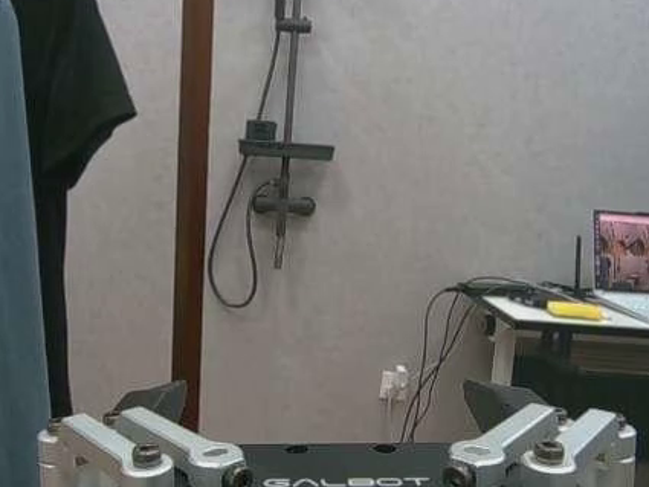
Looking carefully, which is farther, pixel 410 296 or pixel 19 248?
pixel 410 296

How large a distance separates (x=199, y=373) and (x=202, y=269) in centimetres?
18.0

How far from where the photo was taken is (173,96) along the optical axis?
180.2 cm

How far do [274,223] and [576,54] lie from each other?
103.6 centimetres

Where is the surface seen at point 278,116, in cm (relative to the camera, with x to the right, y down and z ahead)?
(-13.9, -38.0, 181.7)

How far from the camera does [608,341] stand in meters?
1.48

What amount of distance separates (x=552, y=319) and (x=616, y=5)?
103.2cm

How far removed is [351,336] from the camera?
6.221 feet

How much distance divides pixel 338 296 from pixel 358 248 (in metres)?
0.16

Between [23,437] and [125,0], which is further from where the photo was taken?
[125,0]

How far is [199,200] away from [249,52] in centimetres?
96.6

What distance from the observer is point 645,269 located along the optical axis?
1.69 metres

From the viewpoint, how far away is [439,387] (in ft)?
6.26

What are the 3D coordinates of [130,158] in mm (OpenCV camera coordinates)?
(-591, -260, 1814)

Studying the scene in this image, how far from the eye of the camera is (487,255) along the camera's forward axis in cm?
188.8

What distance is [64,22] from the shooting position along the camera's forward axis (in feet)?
2.05

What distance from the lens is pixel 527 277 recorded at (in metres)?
1.90

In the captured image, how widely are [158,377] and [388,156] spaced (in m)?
1.00

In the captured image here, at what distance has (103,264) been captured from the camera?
1.84 m

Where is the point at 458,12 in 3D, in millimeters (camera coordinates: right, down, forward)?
(397, -683, 1812)
